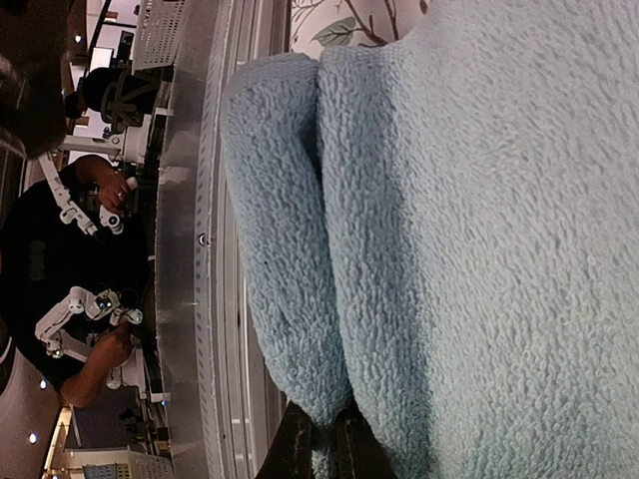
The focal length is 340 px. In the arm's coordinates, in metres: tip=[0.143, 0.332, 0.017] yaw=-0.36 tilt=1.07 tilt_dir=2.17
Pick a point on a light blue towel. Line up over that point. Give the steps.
Light blue towel: at (455, 264)
Where the gripper would land: (349, 404)
Gap right in the image ≈ 0.040 m
Gap up in the image ≈ 0.044 m
Image right, in the arm's axes = (cos(yaw), sin(yaw)) = (cos(-0.36), sin(-0.36)) = (0.936, -0.352)
Image up, in the arm's axes = (-sin(yaw), cos(yaw)) = (0.352, 0.936)
Move = gap right * image right + gap up * image up = 0.040 * (0.936, -0.352) + 0.044 * (0.352, 0.936) = (0.053, 0.027) m
Goal = tip + move = (0.143, 0.332) + (0.053, 0.027) = (0.196, 0.359) m
Distance to move = sqrt(0.053^2 + 0.027^2) = 0.059 m
Lined up already (within 0.02 m)? 0.059 >= 0.02, so no
